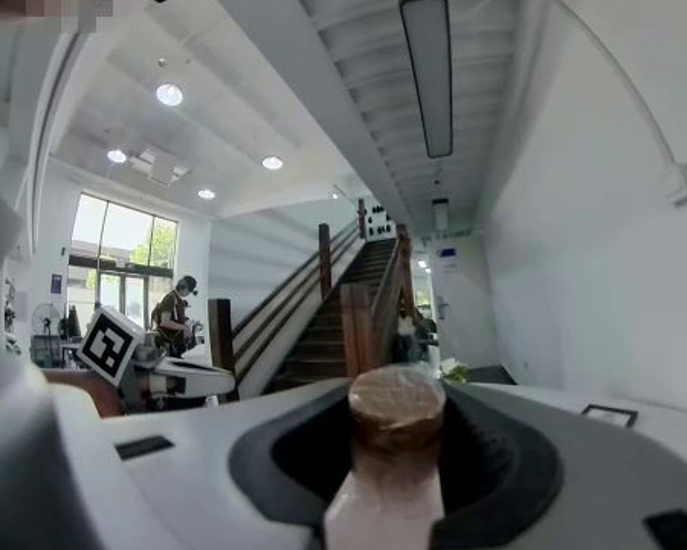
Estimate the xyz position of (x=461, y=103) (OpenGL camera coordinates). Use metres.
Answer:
(0.844, 1.343, -1.346)

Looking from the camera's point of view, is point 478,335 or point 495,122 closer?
point 495,122

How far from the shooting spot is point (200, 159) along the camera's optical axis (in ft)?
17.748

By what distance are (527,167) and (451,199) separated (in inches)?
82.15

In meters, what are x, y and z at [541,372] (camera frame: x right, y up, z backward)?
(1.413, -0.762, -1.236)

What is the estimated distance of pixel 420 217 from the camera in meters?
3.842

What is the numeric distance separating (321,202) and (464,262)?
9.371 ft

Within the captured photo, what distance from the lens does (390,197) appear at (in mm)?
2718

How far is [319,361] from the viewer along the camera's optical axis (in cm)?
253.5

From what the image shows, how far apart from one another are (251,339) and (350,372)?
1.428 metres

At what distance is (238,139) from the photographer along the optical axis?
5118 millimetres

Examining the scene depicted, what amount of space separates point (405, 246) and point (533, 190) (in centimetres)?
237.0

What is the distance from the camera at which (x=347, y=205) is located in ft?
18.371

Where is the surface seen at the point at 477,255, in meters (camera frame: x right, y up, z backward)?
(1.916, 0.270, -2.942)

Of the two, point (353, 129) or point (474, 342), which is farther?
point (474, 342)

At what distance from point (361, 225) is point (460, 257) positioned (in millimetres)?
3524

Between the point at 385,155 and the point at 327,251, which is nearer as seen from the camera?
the point at 385,155

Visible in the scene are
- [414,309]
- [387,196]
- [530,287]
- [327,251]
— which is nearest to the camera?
[530,287]

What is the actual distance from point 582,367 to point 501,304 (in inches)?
69.42

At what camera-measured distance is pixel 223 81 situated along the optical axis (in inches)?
129.74

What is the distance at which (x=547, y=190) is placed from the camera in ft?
2.969

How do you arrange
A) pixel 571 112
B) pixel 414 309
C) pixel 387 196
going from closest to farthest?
pixel 571 112, pixel 387 196, pixel 414 309

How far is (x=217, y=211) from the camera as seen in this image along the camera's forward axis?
7.477m
